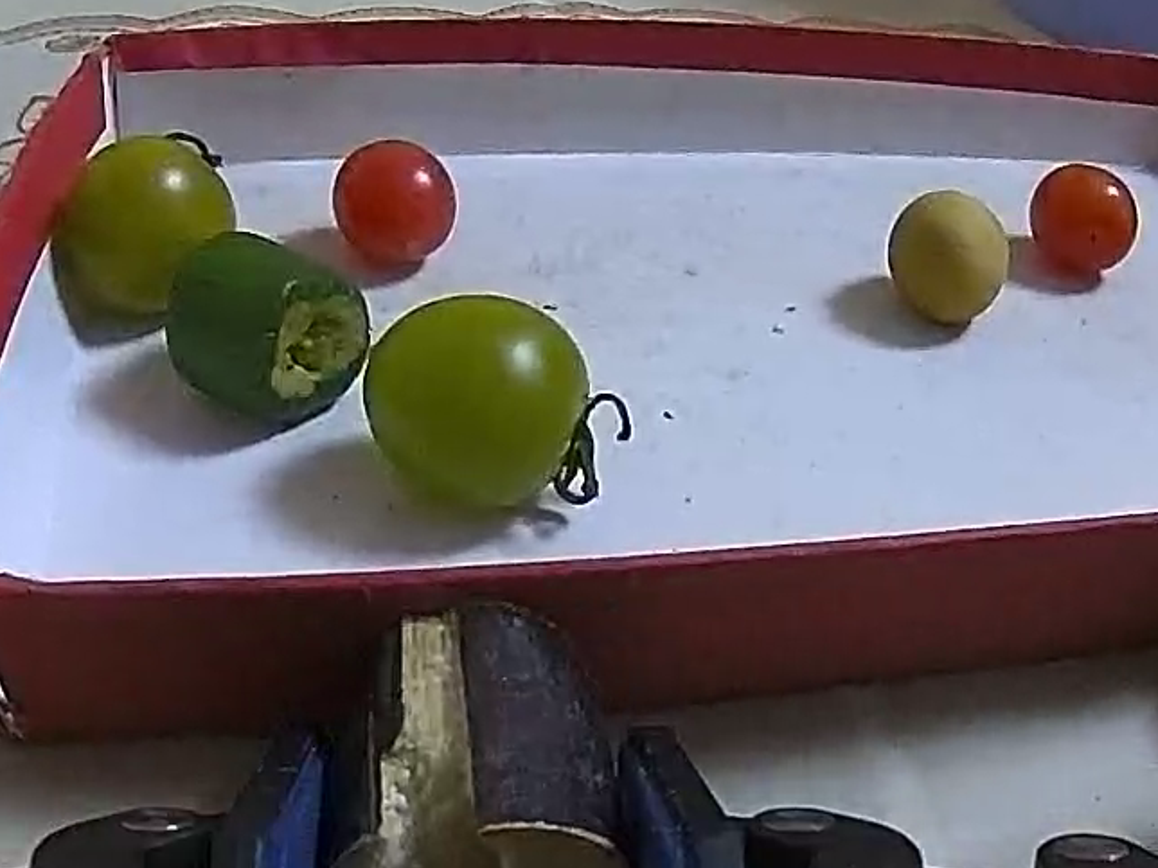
Operator: Say which is more distant from the camera: the red cherry tomato at pixel (391, 191) or the red-rimmed tray at pixel (840, 491).
A) the red cherry tomato
B) the red-rimmed tray
Robot: A
Operator: Tell me the width of the red cherry tomato at pixel (391, 191) in the real world.
A) 0.1 inches
B) 1.0 inches
C) 0.3 inches
D) 0.5 inches
Robot: B
Operator: How far is the green tomato at pixel (150, 198) from where the picture was taken?
A) 18.1 inches
B) 5.2 inches
C) 2.8 inches
D) 9.7 inches
Robot: D
